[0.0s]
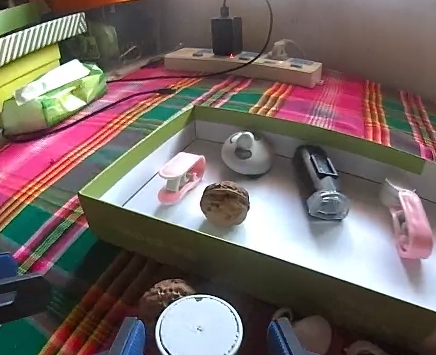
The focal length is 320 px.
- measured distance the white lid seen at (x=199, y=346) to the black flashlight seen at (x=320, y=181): 13.9 centimeters
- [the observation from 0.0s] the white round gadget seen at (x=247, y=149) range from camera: 24.4 centimeters
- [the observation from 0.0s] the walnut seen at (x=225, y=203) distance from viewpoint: 18.9 centimeters
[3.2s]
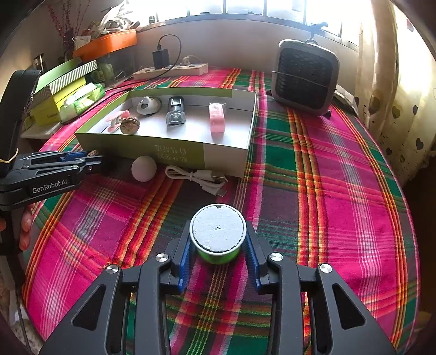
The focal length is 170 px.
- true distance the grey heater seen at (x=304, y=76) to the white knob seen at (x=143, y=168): 27.9 centimeters
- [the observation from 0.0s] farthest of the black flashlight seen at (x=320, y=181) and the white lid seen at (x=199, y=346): the black flashlight
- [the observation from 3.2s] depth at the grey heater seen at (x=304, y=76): 21.1 centimeters
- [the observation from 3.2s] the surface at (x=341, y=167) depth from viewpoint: 17.3 centimeters
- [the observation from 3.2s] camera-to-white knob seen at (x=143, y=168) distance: 14.9 centimeters
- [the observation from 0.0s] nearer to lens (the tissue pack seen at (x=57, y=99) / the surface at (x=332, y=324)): the surface at (x=332, y=324)
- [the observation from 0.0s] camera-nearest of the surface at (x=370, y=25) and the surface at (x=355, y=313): the surface at (x=355, y=313)
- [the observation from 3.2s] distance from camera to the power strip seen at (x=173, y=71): 41.4 centimeters
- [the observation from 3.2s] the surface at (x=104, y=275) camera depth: 5.7 centimeters
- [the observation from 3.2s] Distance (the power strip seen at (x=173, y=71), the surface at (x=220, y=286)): 53.0 centimeters
